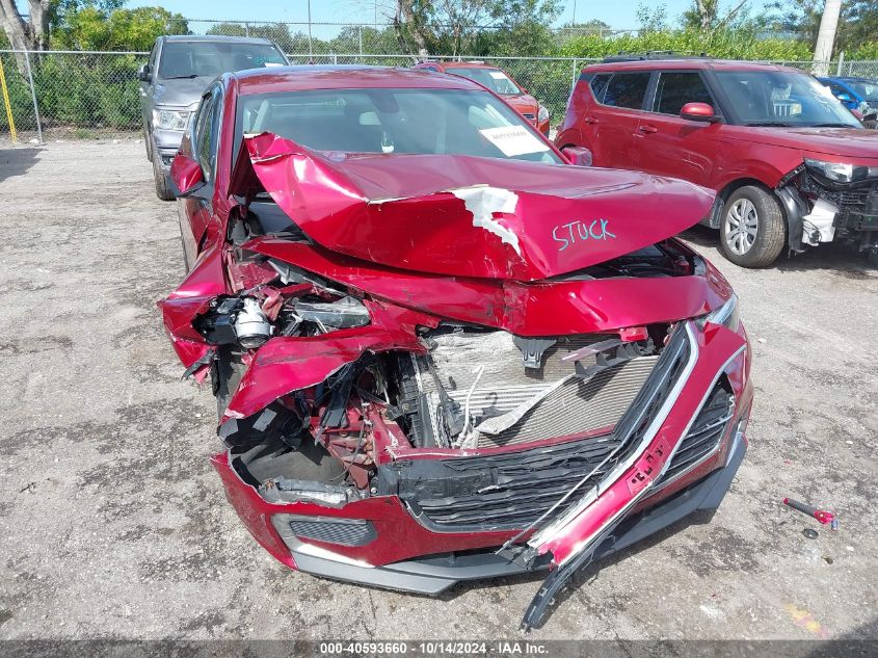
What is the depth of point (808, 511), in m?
2.97
